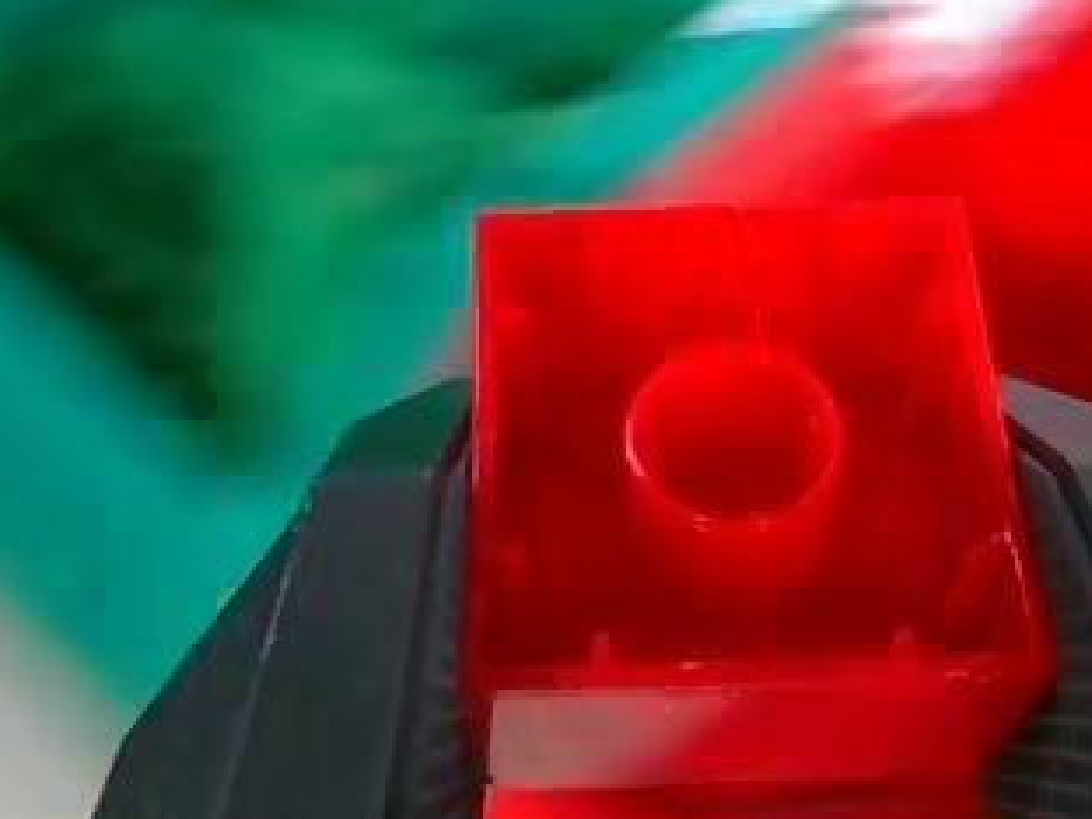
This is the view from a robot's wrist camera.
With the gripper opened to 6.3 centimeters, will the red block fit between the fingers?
yes
